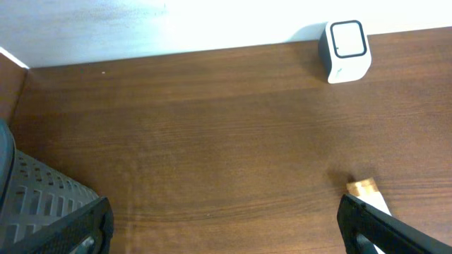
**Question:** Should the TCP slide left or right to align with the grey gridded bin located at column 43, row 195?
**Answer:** Left, that's it.

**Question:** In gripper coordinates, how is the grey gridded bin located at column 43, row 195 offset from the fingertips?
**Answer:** It's 0.226 metres left, 0.126 metres down and 0.143 metres forward.

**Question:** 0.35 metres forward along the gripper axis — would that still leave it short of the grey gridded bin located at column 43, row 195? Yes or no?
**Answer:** No

